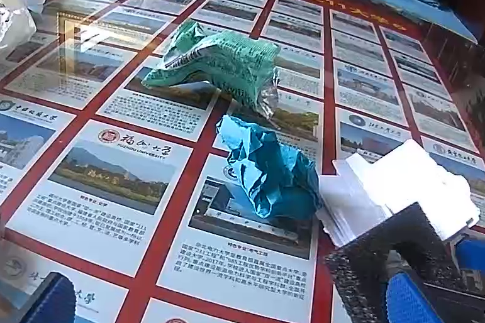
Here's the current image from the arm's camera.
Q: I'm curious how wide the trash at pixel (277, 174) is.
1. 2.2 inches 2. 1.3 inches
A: 2
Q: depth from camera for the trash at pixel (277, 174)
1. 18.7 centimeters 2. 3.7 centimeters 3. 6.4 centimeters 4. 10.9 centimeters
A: 1
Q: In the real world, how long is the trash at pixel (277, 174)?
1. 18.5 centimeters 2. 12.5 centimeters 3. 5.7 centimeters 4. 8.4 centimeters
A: 3
